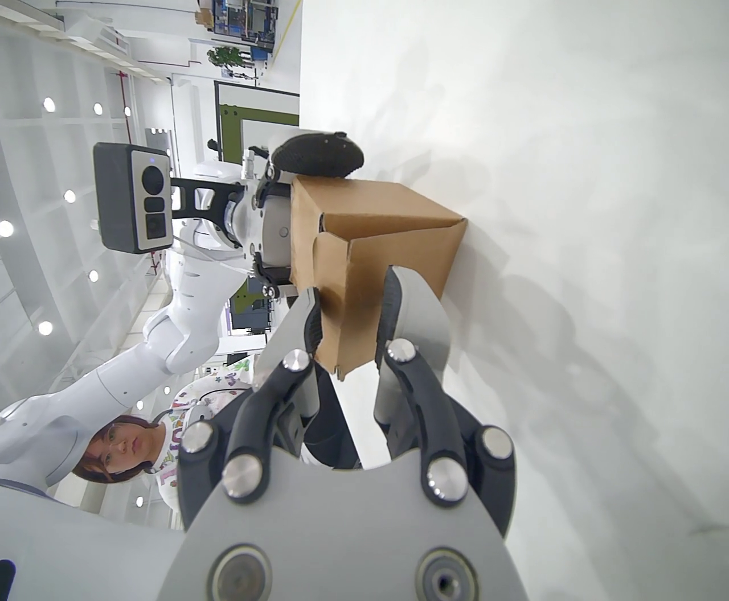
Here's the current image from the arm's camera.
Along the camera's viewing axis, the carton @ [388, 228] is thirteen centimetres out.
The spot at [104, 95] is at a depth of three hundred ninety-seven centimetres.
The camera sees the spot at [582, 110] at a depth of nine centimetres.
Seen from the camera, of the spot at [642, 144] and the spot at [410, 239] the further one is the spot at [410, 239].
